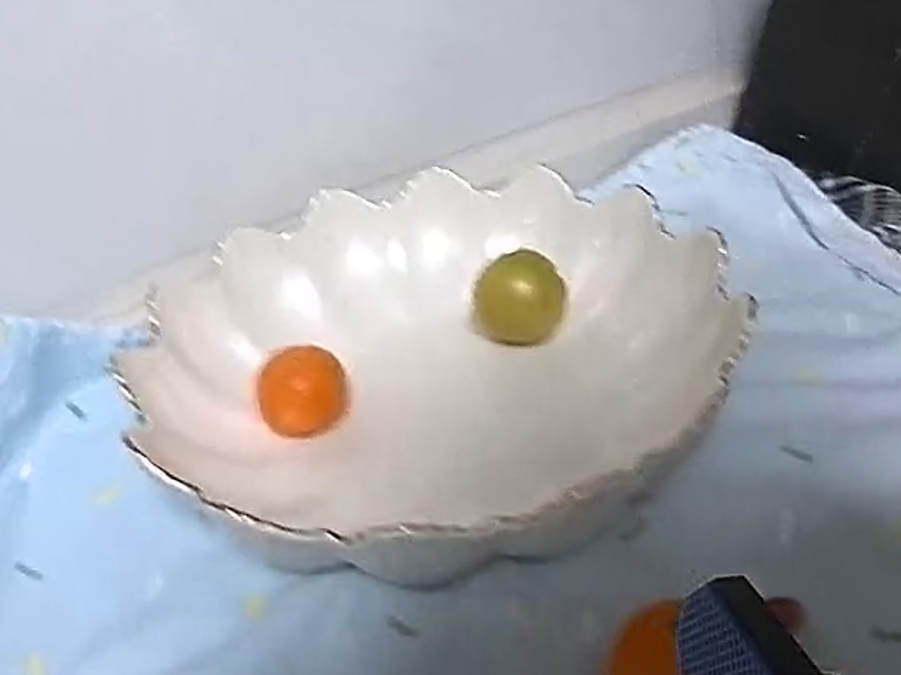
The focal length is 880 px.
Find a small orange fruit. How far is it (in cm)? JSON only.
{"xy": [302, 390], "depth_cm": 40.8}
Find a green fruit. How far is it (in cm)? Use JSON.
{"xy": [518, 298], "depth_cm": 42.6}
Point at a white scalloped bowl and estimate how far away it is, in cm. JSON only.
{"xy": [449, 533], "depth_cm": 27.1}
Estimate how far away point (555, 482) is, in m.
0.360
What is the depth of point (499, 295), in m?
0.429
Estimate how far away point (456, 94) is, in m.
0.527
